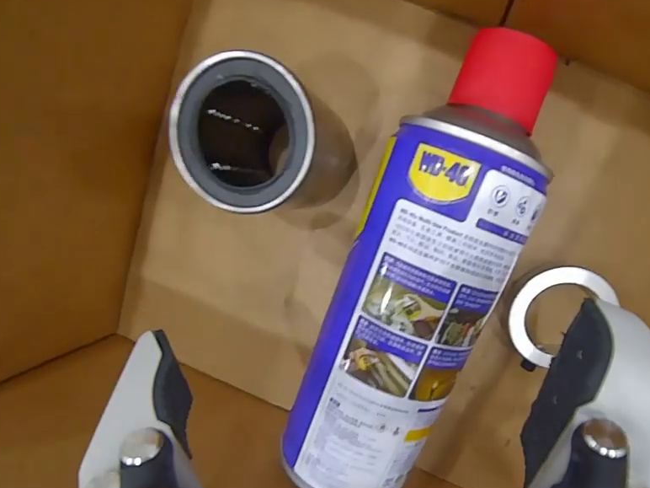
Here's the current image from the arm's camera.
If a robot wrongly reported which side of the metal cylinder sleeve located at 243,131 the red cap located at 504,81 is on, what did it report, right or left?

left

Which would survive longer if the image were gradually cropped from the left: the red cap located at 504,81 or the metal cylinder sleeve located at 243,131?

the red cap

